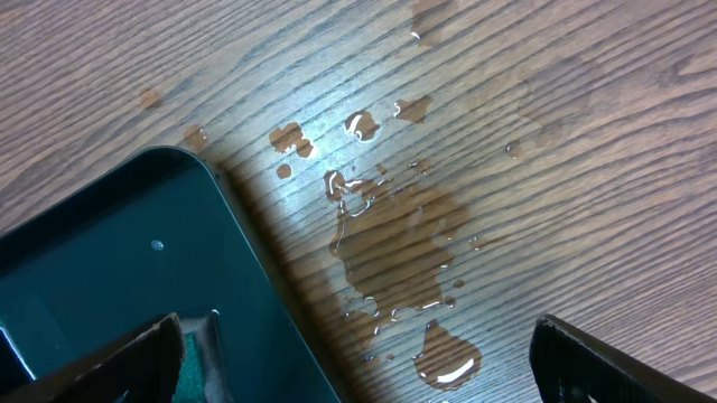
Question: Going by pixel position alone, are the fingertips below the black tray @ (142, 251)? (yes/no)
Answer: Yes.

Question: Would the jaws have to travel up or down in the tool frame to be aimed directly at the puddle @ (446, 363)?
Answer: In gripper coordinates, the vertical direction toward the puddle @ (446, 363) is down.

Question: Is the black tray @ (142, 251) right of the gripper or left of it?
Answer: Measured against the claw, the black tray @ (142, 251) lies left.

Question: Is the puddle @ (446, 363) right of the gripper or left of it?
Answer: Measured against the claw, the puddle @ (446, 363) lies right.

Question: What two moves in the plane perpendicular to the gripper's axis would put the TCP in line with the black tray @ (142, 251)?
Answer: The sideways and vertical offset from the gripper's axis to the black tray @ (142, 251) is 12.6cm to the left and 4.4cm down.

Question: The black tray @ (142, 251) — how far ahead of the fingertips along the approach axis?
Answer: Along where the gripper points, the separation between its tips and the black tray @ (142, 251) is 10.8cm.

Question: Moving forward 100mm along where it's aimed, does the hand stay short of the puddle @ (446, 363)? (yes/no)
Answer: No.

